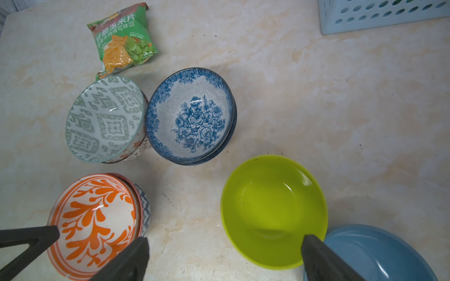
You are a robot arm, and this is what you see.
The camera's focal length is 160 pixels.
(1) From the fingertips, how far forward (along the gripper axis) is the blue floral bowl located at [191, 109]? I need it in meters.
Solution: 0.17 m
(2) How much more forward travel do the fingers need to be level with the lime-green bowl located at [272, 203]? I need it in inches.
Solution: 4 in
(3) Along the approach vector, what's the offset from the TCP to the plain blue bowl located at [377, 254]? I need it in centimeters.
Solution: 5 cm
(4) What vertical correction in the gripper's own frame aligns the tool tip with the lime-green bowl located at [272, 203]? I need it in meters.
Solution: down by 0.07 m
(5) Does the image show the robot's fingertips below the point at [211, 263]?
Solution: no
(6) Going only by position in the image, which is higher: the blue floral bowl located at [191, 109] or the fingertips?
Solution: the blue floral bowl located at [191, 109]
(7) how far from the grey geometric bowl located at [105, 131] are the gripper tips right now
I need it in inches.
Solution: 10 in
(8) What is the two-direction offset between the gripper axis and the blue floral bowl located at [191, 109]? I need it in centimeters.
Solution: left by 5 cm, up by 3 cm
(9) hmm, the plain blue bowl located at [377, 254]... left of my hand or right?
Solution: right
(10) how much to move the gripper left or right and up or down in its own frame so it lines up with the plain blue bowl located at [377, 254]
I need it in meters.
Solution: right by 0.17 m, down by 0.09 m
